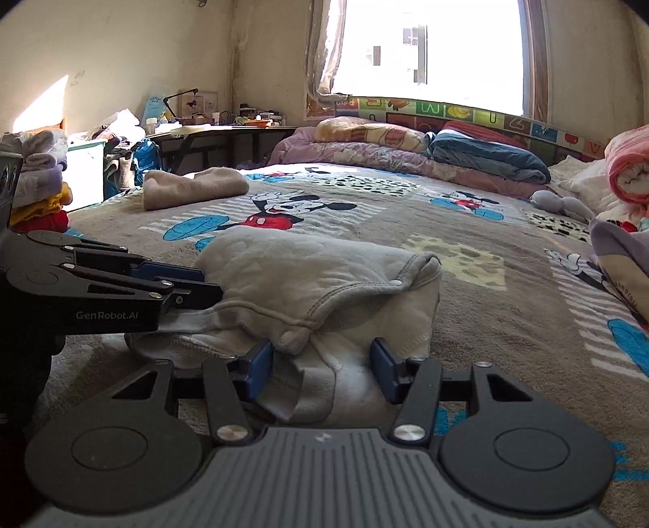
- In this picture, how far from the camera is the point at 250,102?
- 2.09 meters.
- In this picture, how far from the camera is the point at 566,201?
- 0.78 meters.
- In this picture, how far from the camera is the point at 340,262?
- 0.16 meters.
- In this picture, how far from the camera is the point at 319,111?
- 1.81 meters.
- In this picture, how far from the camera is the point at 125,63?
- 1.26 meters.
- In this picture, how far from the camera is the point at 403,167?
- 1.23 meters.
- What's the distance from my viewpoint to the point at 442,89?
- 1.51 meters.
